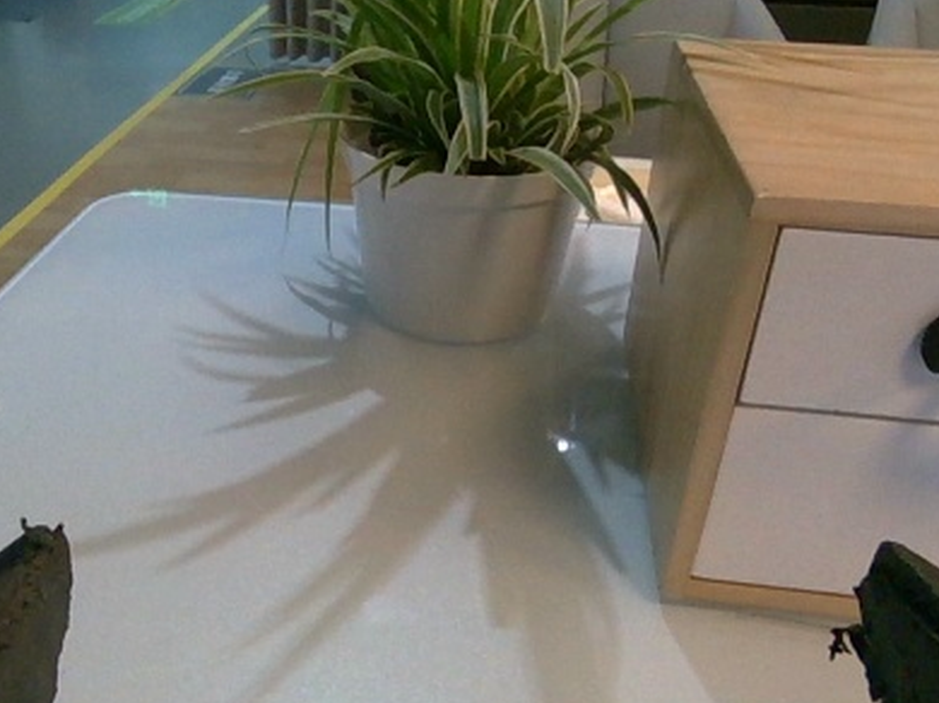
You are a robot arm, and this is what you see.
What distance separates the drawer seen at x=848, y=304 from the camera? Measure in centimetres. Format: JSON
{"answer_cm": 36.8}
Is the drawer seen at x=848, y=304 located at the right of the gripper, in this picture? Format: JSON
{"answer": true}
